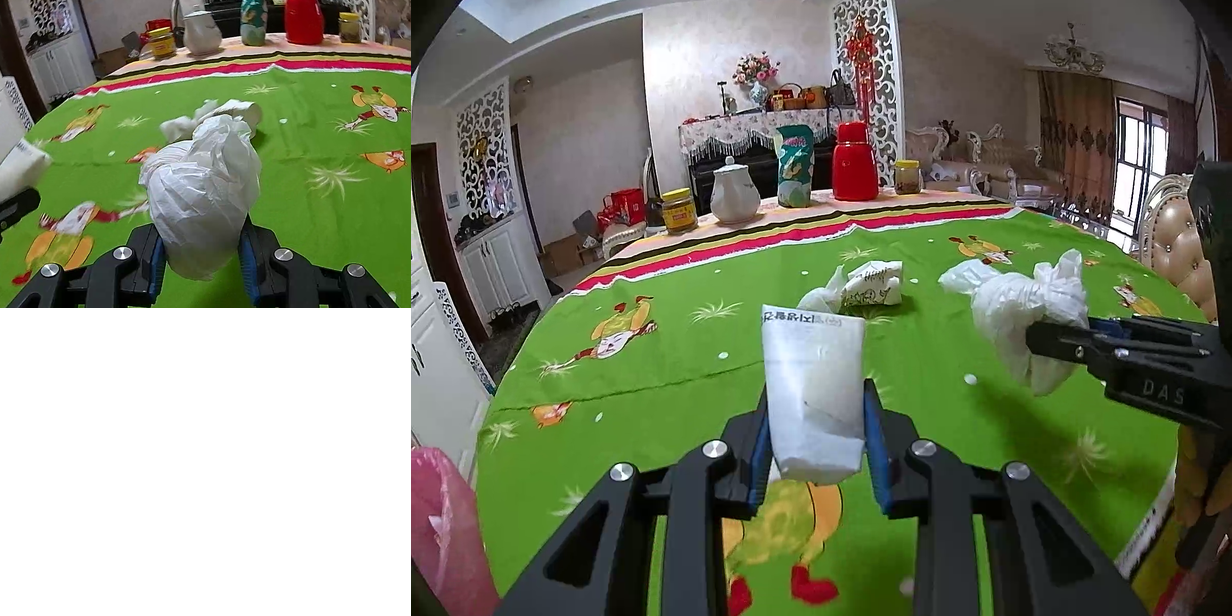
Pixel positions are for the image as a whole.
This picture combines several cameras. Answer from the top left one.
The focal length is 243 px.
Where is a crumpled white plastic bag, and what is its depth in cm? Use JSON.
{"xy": [204, 188], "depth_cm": 9.5}
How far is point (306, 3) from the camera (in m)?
0.634
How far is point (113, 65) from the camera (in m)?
3.908
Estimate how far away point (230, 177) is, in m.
0.099
